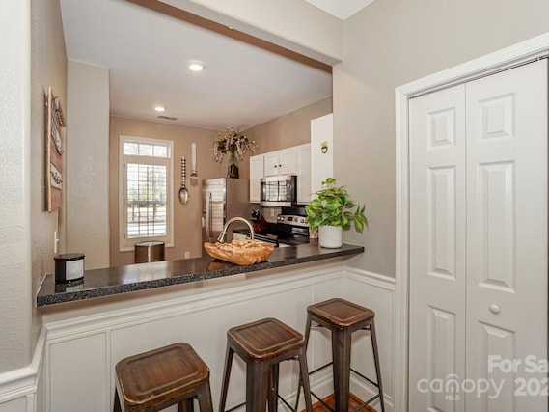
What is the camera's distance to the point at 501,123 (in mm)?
1452

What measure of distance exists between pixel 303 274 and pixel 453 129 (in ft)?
4.12

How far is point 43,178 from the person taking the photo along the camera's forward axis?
4.09 feet

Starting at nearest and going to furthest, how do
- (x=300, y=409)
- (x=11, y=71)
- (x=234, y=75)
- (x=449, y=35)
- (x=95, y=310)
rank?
(x=11, y=71) → (x=95, y=310) → (x=449, y=35) → (x=300, y=409) → (x=234, y=75)

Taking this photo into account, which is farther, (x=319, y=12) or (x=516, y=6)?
(x=319, y=12)

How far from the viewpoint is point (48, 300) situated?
43.5 inches

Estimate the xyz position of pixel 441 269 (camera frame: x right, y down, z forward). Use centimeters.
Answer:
(97, 37, 171)

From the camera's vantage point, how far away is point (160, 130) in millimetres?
4995

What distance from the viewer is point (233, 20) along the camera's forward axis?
174 centimetres

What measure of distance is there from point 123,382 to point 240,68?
273 cm

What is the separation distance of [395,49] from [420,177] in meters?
0.85

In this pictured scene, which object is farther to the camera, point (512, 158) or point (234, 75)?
point (234, 75)

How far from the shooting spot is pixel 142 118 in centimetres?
475

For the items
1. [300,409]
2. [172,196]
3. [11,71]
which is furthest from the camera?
[172,196]

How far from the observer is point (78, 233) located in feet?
9.02

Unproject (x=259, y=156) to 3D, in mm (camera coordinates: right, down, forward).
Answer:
(-229, -744, 4512)

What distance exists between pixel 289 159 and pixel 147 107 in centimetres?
216

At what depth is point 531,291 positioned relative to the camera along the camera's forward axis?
4.46ft

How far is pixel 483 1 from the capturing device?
4.90ft

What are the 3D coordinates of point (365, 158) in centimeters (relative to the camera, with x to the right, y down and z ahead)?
(64, -33, 209)

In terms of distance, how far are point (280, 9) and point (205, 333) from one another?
2.01m

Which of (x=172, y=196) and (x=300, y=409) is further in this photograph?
(x=172, y=196)

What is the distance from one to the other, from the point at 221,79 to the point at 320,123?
4.10 feet
